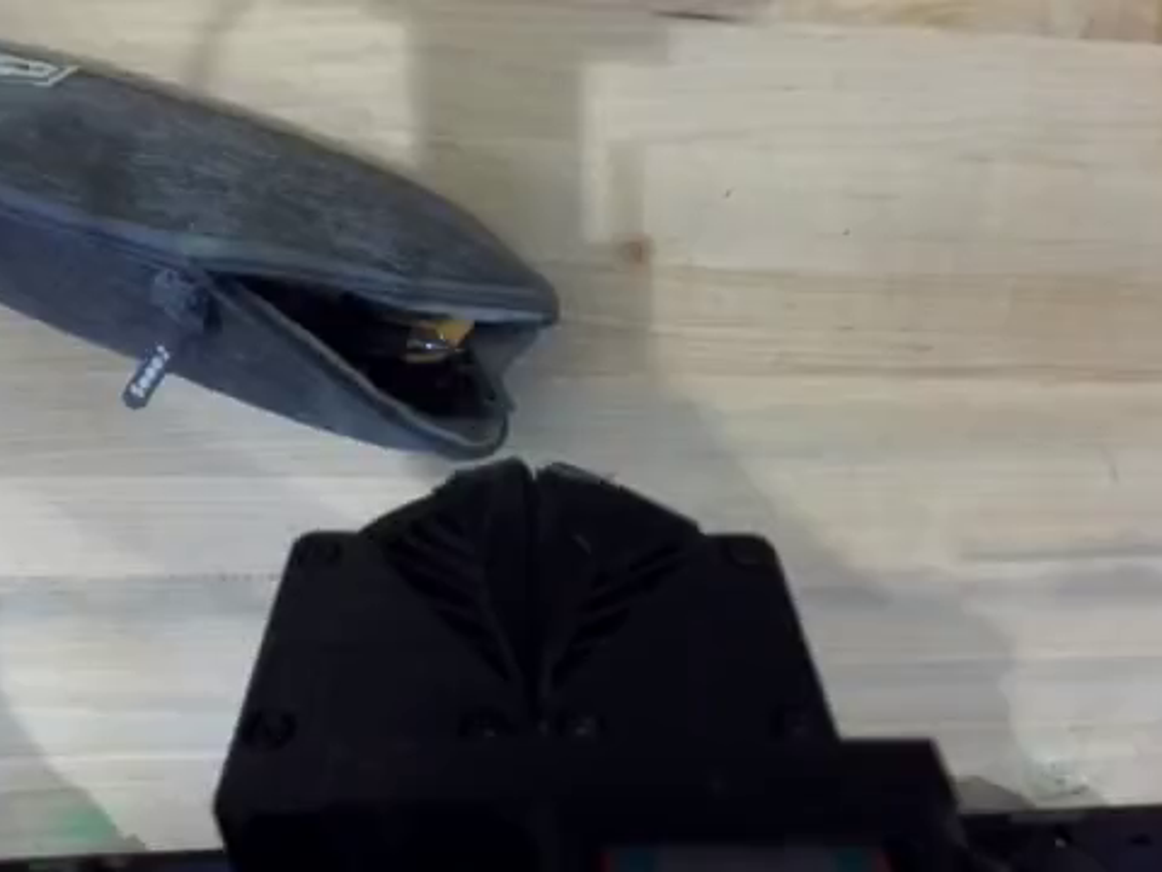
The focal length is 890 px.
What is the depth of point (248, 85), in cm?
31.0
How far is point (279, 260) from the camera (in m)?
0.246
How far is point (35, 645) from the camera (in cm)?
38.0
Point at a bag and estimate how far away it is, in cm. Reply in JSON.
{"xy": [139, 214], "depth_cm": 24.1}
